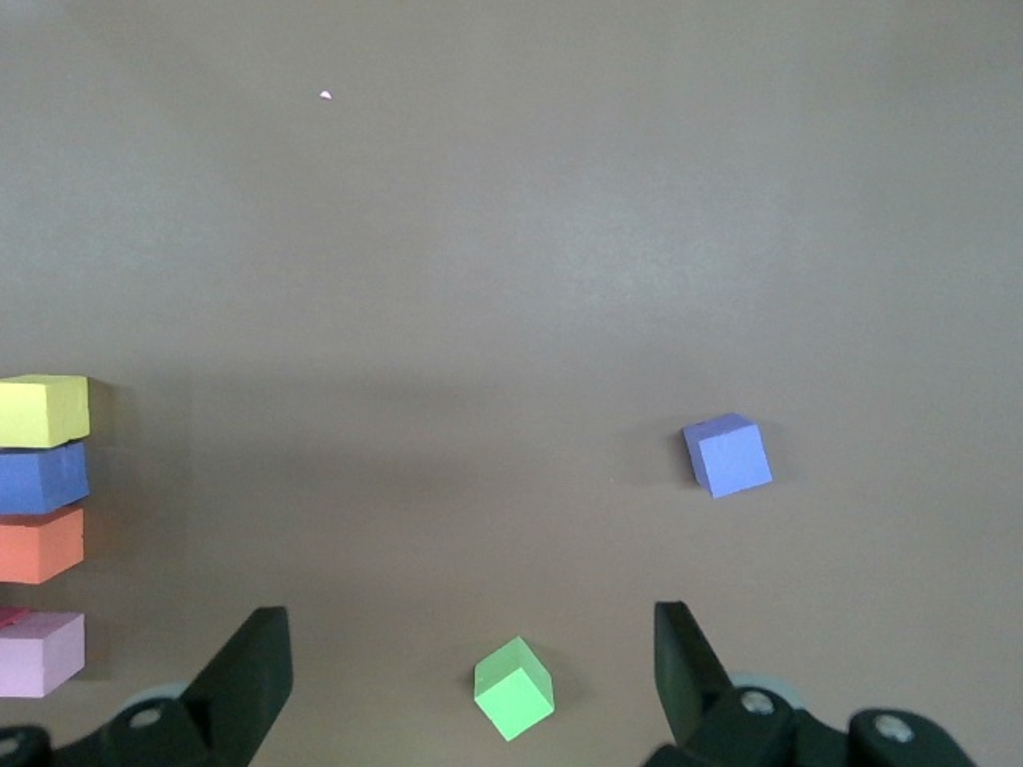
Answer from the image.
[request] How much is the width of the lime-green cube @ (515,689), in centimeters? No need to be exact.
[reply] About 8 centimetres, judging by the image.
